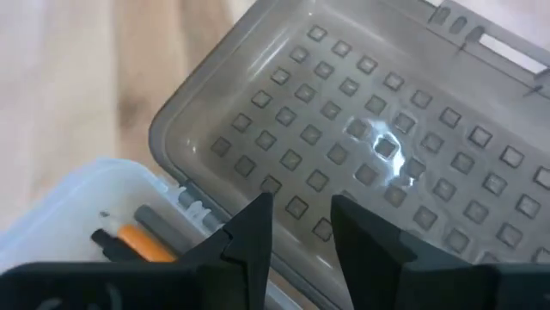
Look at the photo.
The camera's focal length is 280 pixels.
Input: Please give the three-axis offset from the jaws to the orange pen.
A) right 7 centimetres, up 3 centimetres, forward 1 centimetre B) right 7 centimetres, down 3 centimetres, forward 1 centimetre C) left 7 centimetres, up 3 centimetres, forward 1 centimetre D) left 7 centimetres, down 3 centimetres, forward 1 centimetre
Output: D)
